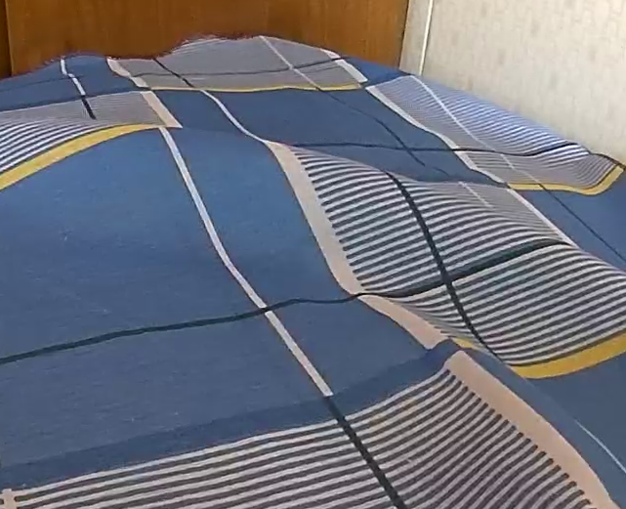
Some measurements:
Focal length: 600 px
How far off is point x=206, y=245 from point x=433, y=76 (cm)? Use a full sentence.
The segment joining point x=433, y=76 and point x=206, y=245 has a length of 44.8cm.
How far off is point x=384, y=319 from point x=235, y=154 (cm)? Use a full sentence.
The segment joining point x=235, y=154 and point x=384, y=319 has a length of 9.2cm.
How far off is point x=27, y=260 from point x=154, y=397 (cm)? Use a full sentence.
The segment joining point x=154, y=397 and point x=27, y=260 has a length of 8.9cm.
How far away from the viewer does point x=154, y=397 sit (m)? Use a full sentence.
Measured from the camera, point x=154, y=397 is 0.162m away.
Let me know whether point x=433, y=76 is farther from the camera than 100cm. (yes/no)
no
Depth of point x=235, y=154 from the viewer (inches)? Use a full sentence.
In this image, the depth of point x=235, y=154 is roughly 9.8in.
